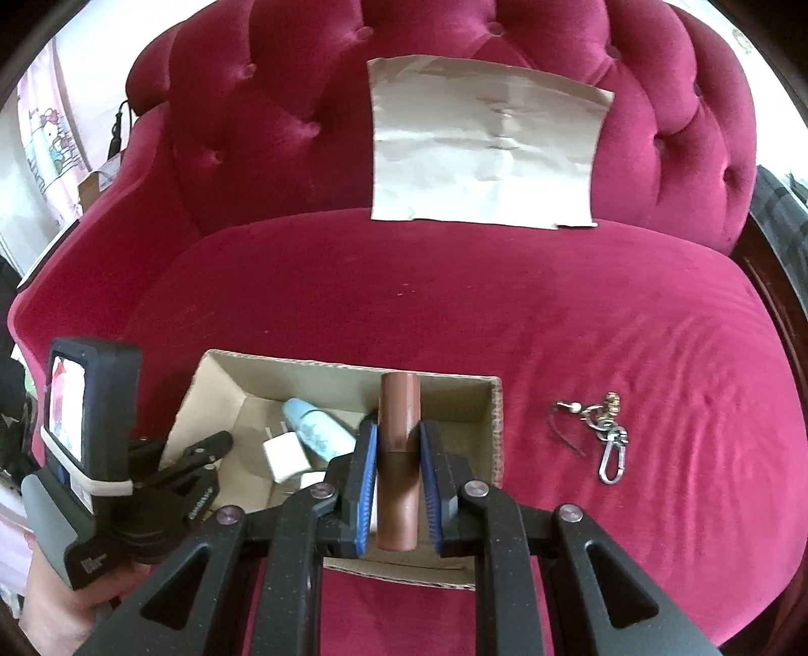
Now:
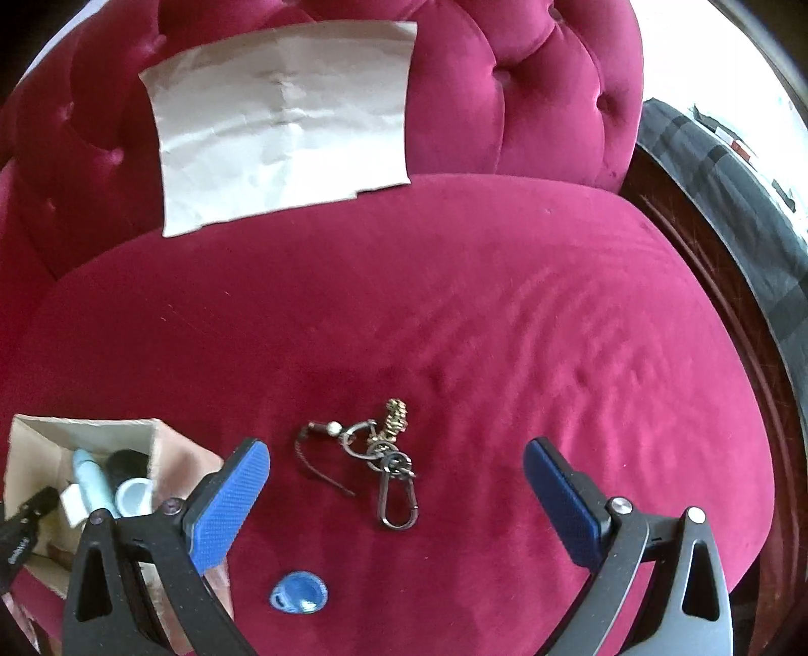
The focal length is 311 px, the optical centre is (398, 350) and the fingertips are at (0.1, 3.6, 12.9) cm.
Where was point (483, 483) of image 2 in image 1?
[654, 459]
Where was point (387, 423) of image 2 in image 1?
[609, 407]
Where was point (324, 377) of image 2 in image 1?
[561, 368]
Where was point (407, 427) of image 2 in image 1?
[618, 413]
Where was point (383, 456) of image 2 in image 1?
[609, 429]
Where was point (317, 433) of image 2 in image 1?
[563, 409]
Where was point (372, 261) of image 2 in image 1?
[584, 287]
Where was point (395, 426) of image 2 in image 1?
[613, 411]
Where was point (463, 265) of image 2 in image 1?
[642, 305]
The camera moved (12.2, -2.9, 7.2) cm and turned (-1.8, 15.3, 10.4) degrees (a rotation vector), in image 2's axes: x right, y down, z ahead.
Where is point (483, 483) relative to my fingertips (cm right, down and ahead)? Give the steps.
Same point in image 1: (654, 459)
Lens distortion: too large to triangulate
Depth ≈ 16.5 cm
Right of the camera ≈ 4.9 cm
Down from the camera ≈ 7.8 cm
From the fingertips = (right, down, depth) − fingertips = (4.9, 7.8, 16.5) − (0.1, 3.6, 12.9) = (4.8, 4.2, 3.6) cm
Is that point where the fingertips would close? no
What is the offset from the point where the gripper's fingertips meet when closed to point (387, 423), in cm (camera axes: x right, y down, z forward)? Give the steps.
Same point in image 1: (609, 407)
Lens distortion: too large to triangulate
Depth ≈ 17.6 cm
Right of the camera = (x − centre x) × depth / focal length = (387 − 398) × 17.6 / 311 = -0.6 cm
Down from the camera = (y − centre y) × depth / focal length = (423 − 350) × 17.6 / 311 = 4.1 cm
From the fingertips = (right, down, depth) − fingertips = (-0.6, 4.1, 17.6) − (0.1, 3.6, 12.9) = (-0.7, 0.5, 4.7) cm
Is that point where the fingertips would close? no
